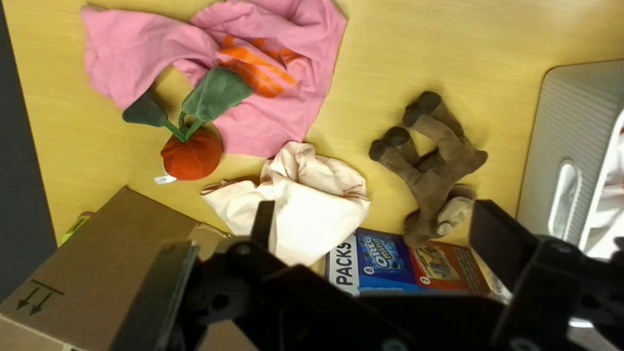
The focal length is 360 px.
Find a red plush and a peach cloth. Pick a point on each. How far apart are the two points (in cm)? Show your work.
Red plush: at (193, 154), depth ≈ 48.1 cm
Peach cloth: at (312, 210), depth ≈ 50.8 cm
Gap across the image ≈ 17.9 cm
Depth gap = 50.8 - 48.1 = 2.7 cm
Straight-line distance = √(gap across the image² + depth gap²) = √(17.9² + 2.7²) = 18.1 cm
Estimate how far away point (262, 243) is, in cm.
11.8
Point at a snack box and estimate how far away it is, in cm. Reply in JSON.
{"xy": [385, 261], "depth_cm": 53.2}
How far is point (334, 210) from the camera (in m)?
0.509
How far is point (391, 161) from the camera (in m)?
0.496
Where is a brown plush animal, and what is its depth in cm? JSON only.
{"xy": [438, 165], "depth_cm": 47.7}
